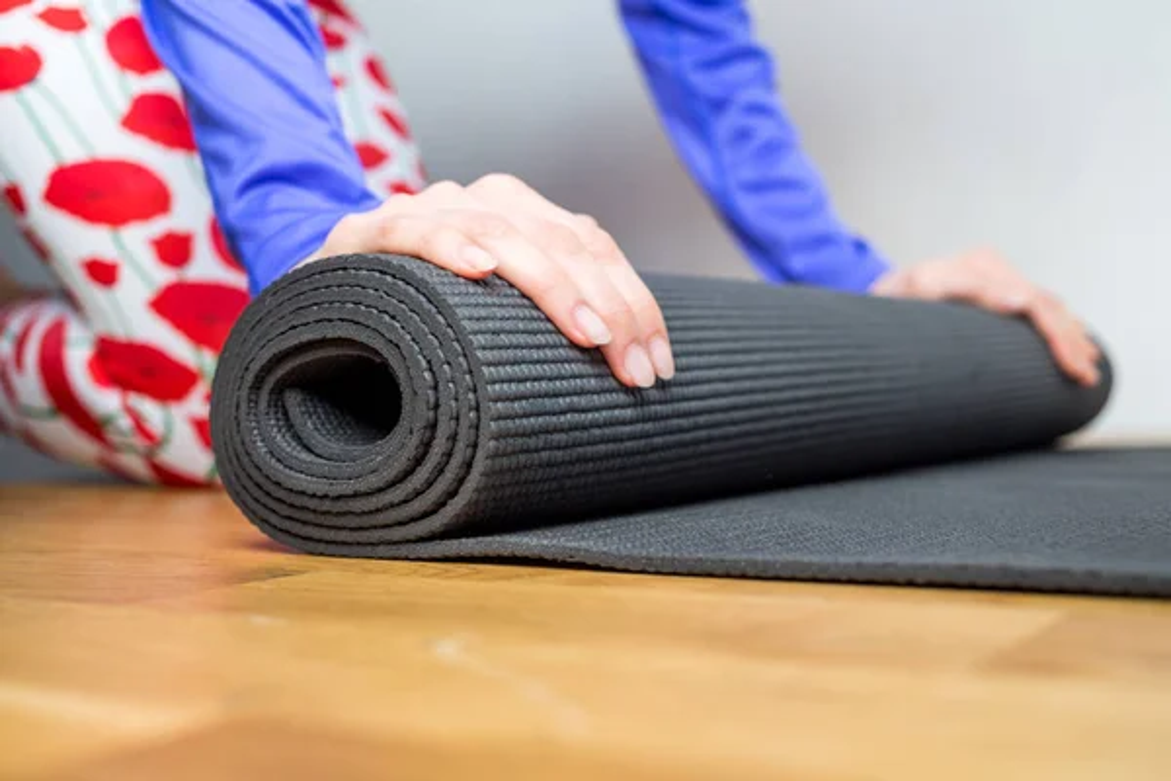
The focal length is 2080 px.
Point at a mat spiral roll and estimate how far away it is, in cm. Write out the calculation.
Pixel: (565, 436)
Opposite edges: (213, 420), (1103, 381)
Span in the image = √((1103 - 213)² + (420 - 381)²) = 891 px
True span ≈ 46.0 cm
Distance = focal length · true span / span in the image = 2080 · 46.0 / 891 = 107.4 cm
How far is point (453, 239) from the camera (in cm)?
103.8
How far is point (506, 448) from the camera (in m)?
1.00
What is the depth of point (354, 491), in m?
1.02
